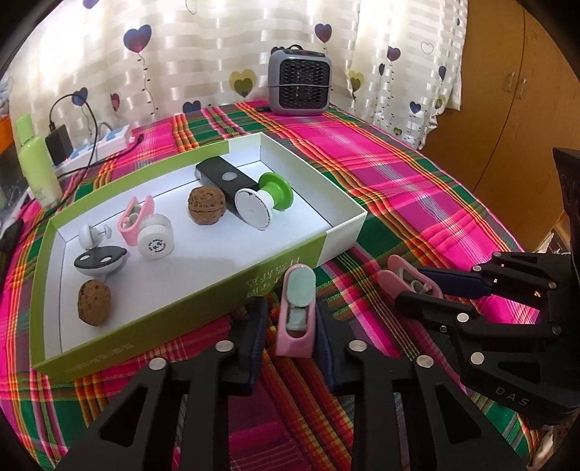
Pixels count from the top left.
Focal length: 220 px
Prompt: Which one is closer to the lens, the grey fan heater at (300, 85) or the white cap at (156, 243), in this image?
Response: The white cap

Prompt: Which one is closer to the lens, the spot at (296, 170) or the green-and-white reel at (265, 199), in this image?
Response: The green-and-white reel at (265, 199)

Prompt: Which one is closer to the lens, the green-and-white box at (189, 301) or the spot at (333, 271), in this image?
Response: The green-and-white box at (189, 301)

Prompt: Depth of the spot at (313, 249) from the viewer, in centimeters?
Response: ~13 centimeters

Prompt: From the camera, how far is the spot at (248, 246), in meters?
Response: ~0.16 meters

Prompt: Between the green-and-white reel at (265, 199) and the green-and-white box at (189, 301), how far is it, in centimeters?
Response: ~9 centimeters

